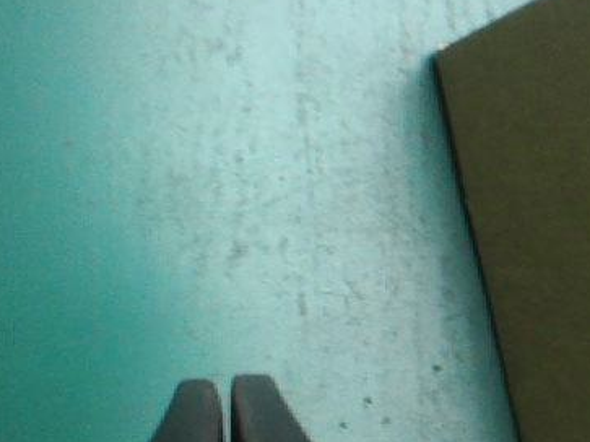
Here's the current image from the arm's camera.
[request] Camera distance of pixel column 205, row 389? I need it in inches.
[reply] About 4.4 in from the camera.
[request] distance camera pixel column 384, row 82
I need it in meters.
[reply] 0.316 m.
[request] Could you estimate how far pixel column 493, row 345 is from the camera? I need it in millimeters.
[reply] About 320 mm from the camera.
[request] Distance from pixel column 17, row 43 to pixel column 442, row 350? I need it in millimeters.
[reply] Approximately 199 mm.
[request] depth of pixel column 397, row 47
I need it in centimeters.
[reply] Around 31.7 cm.
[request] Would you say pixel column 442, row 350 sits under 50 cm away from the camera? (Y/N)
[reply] Y
